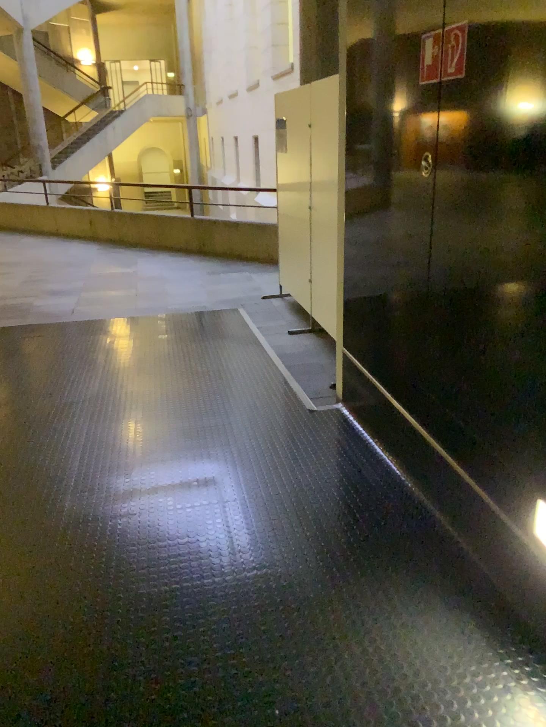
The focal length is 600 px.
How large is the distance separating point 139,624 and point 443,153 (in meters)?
1.71

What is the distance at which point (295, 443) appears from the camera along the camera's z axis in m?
2.89

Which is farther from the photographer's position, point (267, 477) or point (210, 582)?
point (267, 477)

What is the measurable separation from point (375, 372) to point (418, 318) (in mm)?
610

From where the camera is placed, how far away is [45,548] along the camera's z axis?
2.15 metres

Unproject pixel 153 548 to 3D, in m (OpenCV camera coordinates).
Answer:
(-0.41, 0.68, 2.11)

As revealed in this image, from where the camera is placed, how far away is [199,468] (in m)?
2.67

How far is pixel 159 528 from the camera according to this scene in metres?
2.23

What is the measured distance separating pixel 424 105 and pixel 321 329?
2977 millimetres

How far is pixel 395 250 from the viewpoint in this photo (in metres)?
2.32

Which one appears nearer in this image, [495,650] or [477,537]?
[495,650]

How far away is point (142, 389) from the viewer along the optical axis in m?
3.64

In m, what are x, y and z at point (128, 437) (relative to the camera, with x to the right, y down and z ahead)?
(-0.72, 0.41, 3.01)

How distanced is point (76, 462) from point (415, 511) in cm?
152

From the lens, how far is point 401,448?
2.59 m

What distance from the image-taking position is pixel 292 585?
6.19 ft

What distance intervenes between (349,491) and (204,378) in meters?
1.66

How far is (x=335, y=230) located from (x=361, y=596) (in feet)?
10.1

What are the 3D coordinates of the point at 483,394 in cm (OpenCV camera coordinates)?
(65, 12, 185)

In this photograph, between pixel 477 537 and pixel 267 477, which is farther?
pixel 267 477

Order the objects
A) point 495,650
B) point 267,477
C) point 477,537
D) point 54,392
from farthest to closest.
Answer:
point 54,392
point 267,477
point 477,537
point 495,650

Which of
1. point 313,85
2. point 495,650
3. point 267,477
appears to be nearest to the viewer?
point 495,650

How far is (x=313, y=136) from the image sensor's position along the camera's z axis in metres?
4.28
